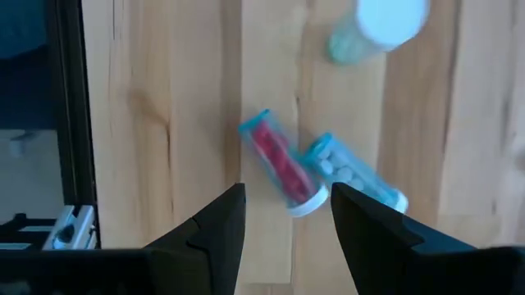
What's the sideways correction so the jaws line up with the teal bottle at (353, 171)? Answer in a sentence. The lateral move that lines the hand up with the teal bottle at (353, 171) is 44 mm right.
